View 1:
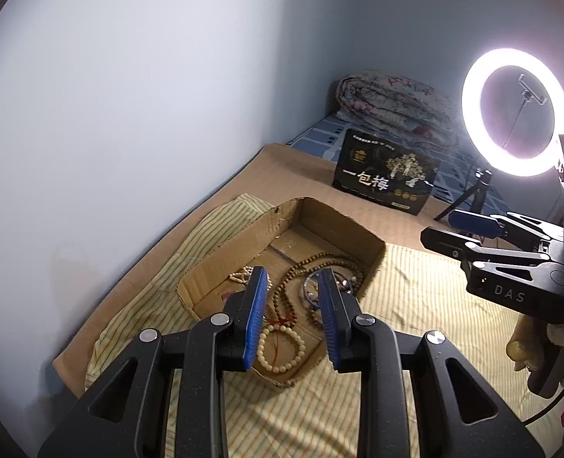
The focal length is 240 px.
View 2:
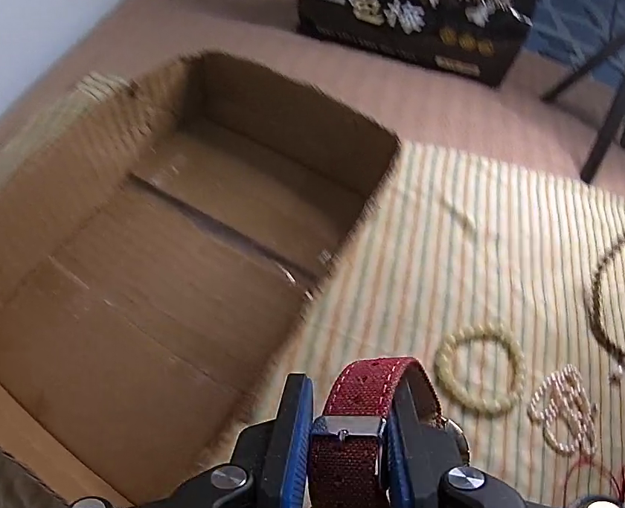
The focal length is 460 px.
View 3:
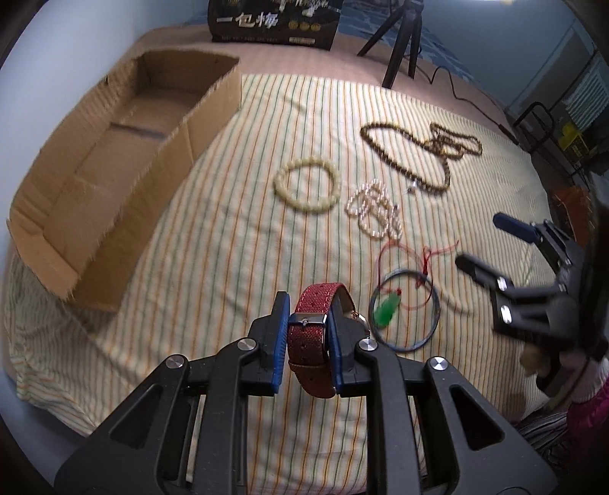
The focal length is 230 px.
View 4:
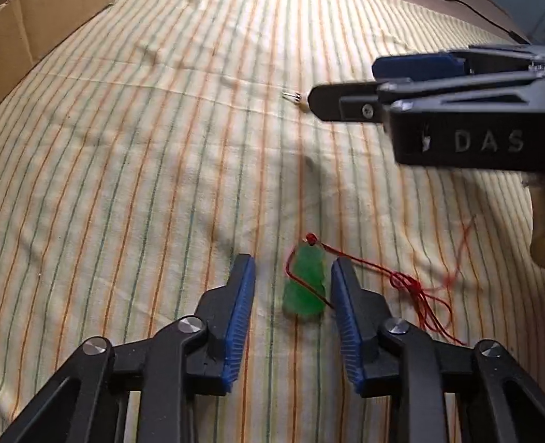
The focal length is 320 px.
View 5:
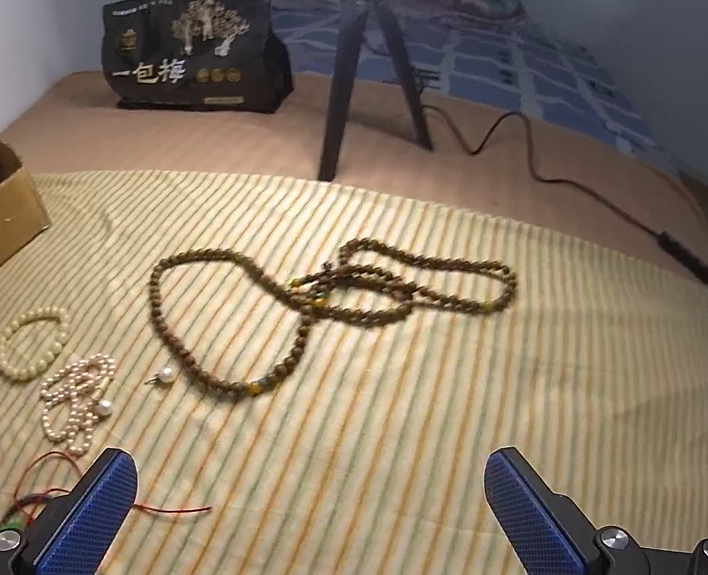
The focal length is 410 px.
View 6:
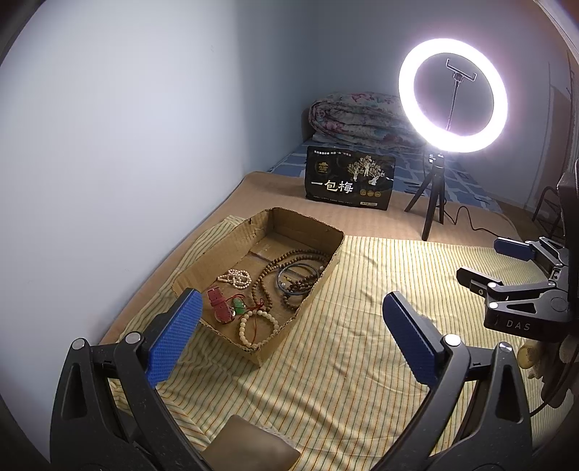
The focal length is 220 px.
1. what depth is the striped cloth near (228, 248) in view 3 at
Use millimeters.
174 millimeters
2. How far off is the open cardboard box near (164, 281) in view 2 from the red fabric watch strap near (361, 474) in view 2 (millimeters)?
197 millimeters
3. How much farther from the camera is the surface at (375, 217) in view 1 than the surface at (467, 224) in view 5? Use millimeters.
193 millimeters
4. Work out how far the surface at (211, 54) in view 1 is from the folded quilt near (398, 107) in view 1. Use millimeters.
991 millimeters
